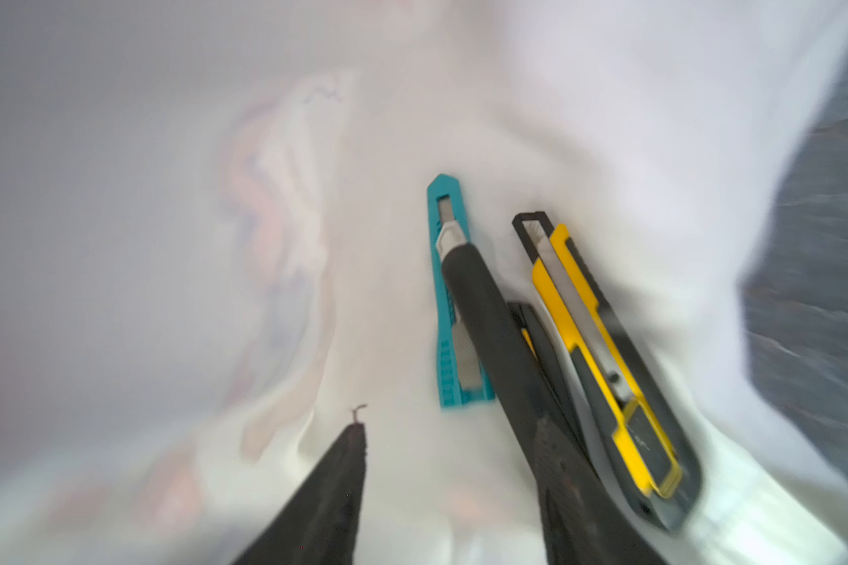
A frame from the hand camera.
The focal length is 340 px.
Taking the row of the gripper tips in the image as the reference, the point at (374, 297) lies above it.
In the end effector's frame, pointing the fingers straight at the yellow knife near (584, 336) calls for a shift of 6.7 centimeters to the right and 2.1 centimeters down.
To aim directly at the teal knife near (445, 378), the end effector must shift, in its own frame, down.
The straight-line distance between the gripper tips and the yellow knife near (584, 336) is 10.1 centimeters.
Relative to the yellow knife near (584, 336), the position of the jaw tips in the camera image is lower.
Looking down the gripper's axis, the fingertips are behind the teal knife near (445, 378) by 8.5 centimeters.
